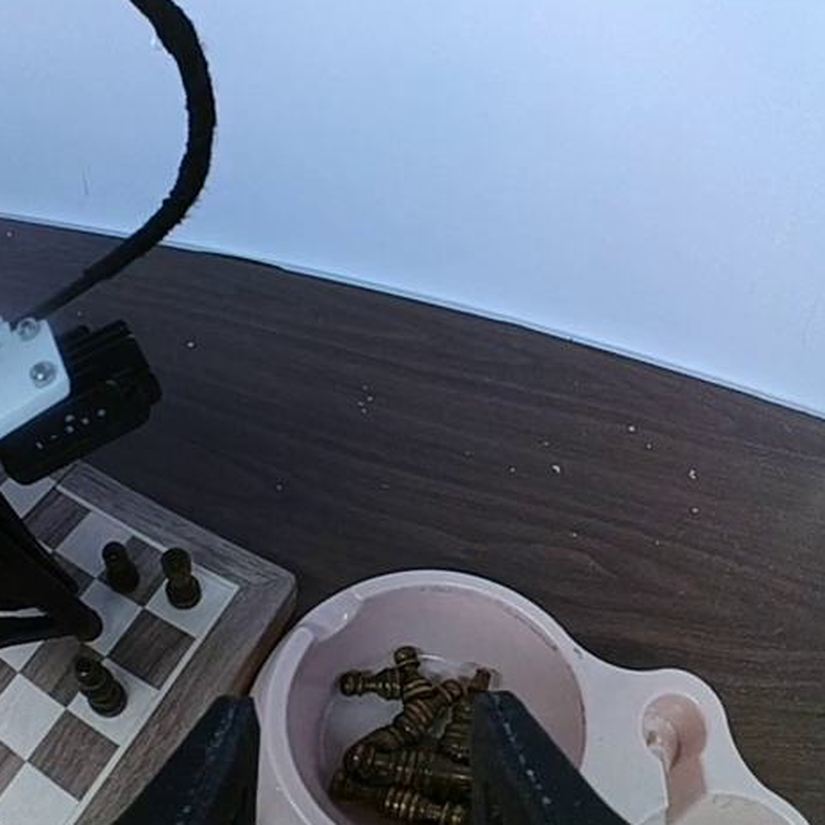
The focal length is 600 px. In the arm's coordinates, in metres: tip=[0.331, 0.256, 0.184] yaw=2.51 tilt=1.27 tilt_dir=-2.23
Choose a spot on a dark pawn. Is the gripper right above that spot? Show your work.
Dark pawn: at (105, 694)
Where the gripper would land: below the picture
Error right in the picture ~ -0.095 m
Error up in the picture ~ 0.047 m
Picture right, in the arm's axes = (cos(yaw), sin(yaw)) = (cos(2.51), sin(2.51)) = (-0.807, 0.590)
Picture up, in the arm's axes = (-sin(yaw), cos(yaw)) = (-0.590, -0.807)
Move = error right * picture right + error up * picture up = -0.095 * (-0.807, 0.590) + 0.047 * (-0.590, -0.807) = (0.049, -0.094) m
Target = tip + move = (0.331, 0.256) + (0.049, -0.094) = (0.380, 0.162) m
Length of the move = sqrt(0.049**2 + (-0.094)**2) = 0.106 m
Lined up (within 0.02 m)? 0.106 >= 0.02, so no
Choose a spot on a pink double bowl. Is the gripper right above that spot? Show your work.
Pink double bowl: at (648, 739)
Where the gripper would land: below the picture
Error right in the picture ~ 0.131 m
Error up in the picture ~ 0.029 m
Picture right, in the arm's axes = (cos(yaw), sin(yaw)) = (cos(2.51), sin(2.51)) = (-0.807, 0.590)
Picture up, in the arm's axes = (-sin(yaw), cos(yaw)) = (-0.590, -0.807)
Move = error right * picture right + error up * picture up = 0.131 * (-0.807, 0.590) + 0.029 * (-0.590, -0.807) = (-0.123, 0.054) m
Target = tip + move = (0.331, 0.256) + (-0.123, 0.054) = (0.208, 0.310) m
Length of the move = sqrt((-0.123)**2 + 0.054**2) = 0.134 m
Lined up (within 0.02 m)? 0.134 >= 0.02, so no
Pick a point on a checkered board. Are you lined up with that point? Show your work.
Checkered board: at (2, 751)
Where the gripper would land: below the picture
Error right in the picture ~ -0.143 m
Error up in the picture ~ 0.017 m
Picture right, in the arm's axes = (cos(yaw), sin(yaw)) = (cos(2.51), sin(2.51)) = (-0.807, 0.590)
Picture up, in the arm's axes = (-sin(yaw), cos(yaw)) = (-0.590, -0.807)
Move = error right * picture right + error up * picture up = -0.143 * (-0.807, 0.590) + 0.017 * (-0.590, -0.807) = (0.105, -0.098) m
Target = tip + move = (0.331, 0.256) + (0.105, -0.098) = (0.436, 0.158) m
Length of the move = sqrt(0.105**2 + (-0.098)**2) = 0.144 m
Lined up (within 0.02 m)? 0.144 >= 0.02, so no
